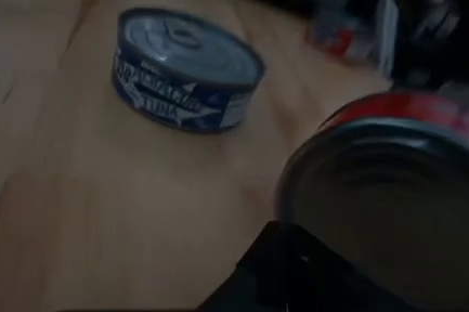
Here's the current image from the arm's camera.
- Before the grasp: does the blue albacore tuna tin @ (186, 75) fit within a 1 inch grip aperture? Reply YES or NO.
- NO
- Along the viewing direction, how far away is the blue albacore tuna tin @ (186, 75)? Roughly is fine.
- 7 inches
